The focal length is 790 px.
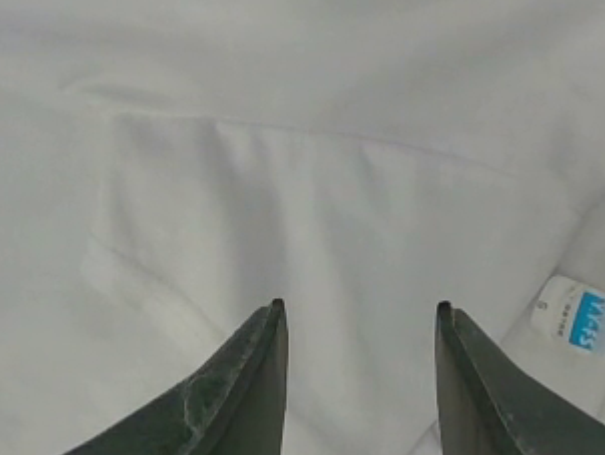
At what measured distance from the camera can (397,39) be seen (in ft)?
0.984

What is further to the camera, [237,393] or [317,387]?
[317,387]

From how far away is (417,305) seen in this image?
0.296 m

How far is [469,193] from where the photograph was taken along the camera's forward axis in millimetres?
296

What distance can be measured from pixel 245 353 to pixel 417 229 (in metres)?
0.187

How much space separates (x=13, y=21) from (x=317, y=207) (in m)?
0.140

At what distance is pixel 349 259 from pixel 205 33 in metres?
0.104

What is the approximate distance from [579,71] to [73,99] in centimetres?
19.6

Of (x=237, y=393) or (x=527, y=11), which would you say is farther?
(x=527, y=11)

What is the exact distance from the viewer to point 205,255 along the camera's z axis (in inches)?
12.02

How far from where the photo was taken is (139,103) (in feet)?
1.013

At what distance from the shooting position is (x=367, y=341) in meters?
0.298

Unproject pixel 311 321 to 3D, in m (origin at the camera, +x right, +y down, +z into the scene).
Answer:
(0.004, 0.036, 0.300)

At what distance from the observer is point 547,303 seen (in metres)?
0.292

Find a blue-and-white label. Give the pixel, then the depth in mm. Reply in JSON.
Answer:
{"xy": [583, 317], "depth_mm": 291}

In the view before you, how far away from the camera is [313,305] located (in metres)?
0.300

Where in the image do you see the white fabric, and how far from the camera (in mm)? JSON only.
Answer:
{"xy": [135, 97], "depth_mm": 309}

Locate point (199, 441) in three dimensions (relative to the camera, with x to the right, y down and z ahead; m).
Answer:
(-0.011, 0.023, 0.087)

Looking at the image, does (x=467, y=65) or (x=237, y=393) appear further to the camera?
(x=467, y=65)
